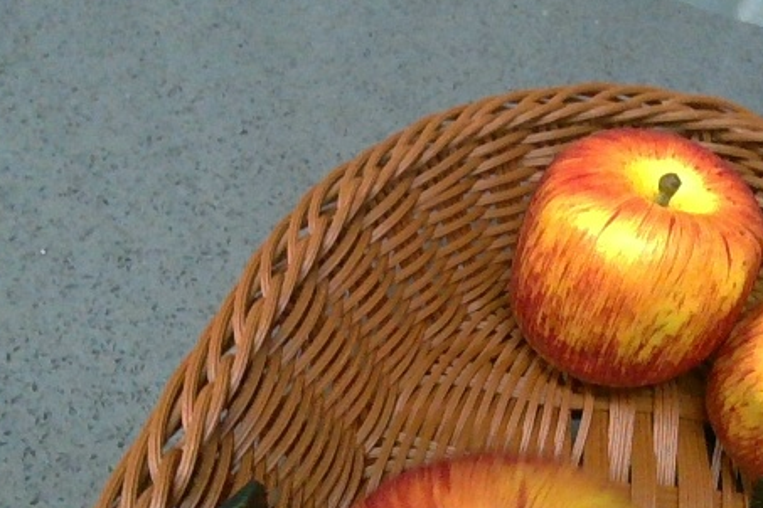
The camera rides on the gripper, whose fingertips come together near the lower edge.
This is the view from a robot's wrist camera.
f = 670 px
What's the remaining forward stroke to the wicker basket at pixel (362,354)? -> 9.6 centimetres
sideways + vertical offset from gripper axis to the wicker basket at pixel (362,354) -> left by 3.0 centimetres, then down by 3.3 centimetres
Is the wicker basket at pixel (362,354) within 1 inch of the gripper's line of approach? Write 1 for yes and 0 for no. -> 0
